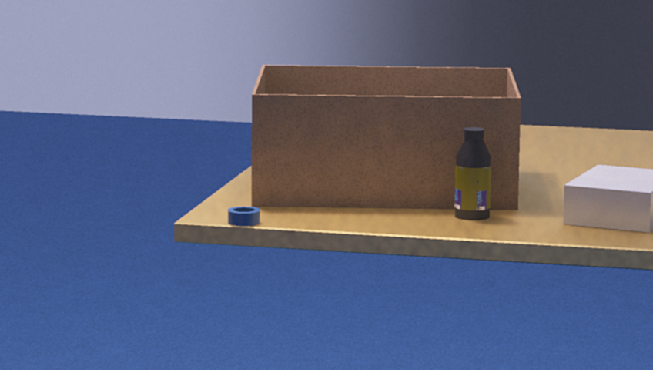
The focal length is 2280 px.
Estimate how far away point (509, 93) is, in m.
3.60
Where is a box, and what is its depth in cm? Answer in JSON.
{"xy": [611, 199], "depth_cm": 328.2}
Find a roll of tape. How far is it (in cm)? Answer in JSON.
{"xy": [243, 216], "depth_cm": 328.5}
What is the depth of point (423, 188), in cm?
341.1
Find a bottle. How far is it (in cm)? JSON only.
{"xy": [473, 176], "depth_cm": 332.7}
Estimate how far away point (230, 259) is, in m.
6.12
